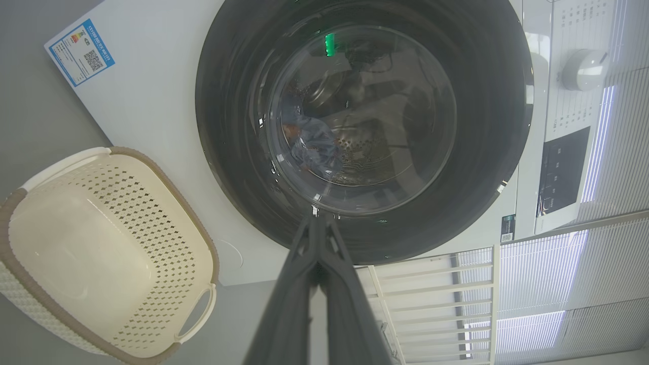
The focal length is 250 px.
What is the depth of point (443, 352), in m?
2.287
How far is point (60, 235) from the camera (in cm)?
36.3
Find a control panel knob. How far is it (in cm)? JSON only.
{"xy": [583, 68], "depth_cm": 31.1}
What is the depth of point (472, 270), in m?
1.794
